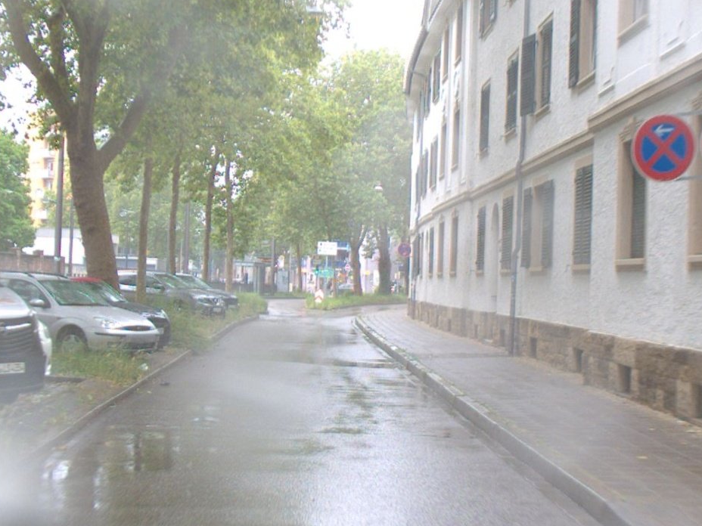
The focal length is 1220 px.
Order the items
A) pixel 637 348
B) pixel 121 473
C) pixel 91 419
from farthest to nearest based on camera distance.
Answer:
1. pixel 637 348
2. pixel 91 419
3. pixel 121 473

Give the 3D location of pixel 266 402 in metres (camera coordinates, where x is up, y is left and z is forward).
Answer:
(-1.60, 1.02, 14.71)

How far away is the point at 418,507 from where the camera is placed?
7942 millimetres

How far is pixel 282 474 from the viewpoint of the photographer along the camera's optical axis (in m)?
9.25

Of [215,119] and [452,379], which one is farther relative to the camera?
[215,119]

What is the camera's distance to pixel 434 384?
1957 cm

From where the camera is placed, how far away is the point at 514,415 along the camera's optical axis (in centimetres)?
1310

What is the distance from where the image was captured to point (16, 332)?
1286 cm

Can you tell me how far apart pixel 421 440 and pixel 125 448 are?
281 centimetres

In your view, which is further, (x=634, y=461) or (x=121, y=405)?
(x=121, y=405)

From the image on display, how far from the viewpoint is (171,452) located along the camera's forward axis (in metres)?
10.2

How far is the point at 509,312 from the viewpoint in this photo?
2726 centimetres

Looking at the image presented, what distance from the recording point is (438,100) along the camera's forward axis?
43.8 meters

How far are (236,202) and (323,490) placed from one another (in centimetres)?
5712

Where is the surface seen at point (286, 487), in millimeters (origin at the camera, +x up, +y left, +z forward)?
(-1528, 460, 8684)

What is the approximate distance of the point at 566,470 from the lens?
31.6 ft

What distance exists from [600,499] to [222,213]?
56588 mm

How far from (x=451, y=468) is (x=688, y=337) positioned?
5.03 metres

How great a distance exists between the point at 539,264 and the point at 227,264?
4109 centimetres

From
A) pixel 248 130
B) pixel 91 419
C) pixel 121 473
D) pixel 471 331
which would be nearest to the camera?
pixel 121 473

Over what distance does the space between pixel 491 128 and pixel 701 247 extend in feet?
57.7

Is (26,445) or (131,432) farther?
(131,432)

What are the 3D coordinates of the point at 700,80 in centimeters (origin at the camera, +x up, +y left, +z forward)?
(193, -388, 1361)
